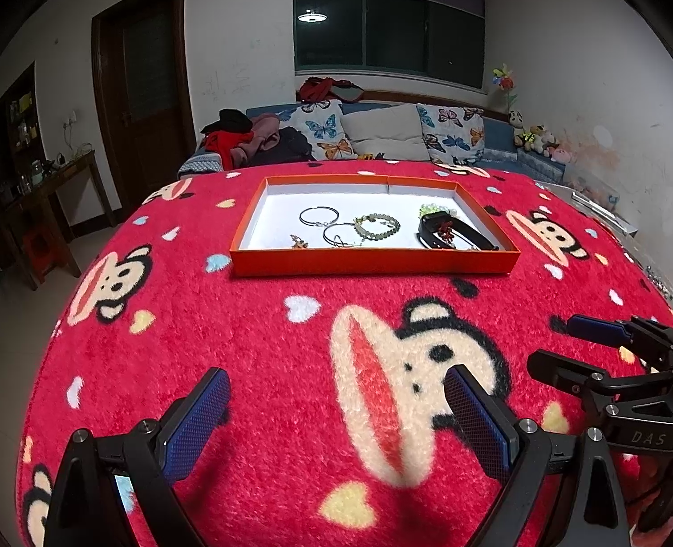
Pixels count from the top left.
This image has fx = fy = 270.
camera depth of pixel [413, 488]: 11.6 centimeters
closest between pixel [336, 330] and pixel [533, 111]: pixel [336, 330]
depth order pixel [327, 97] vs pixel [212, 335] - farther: pixel [327, 97]
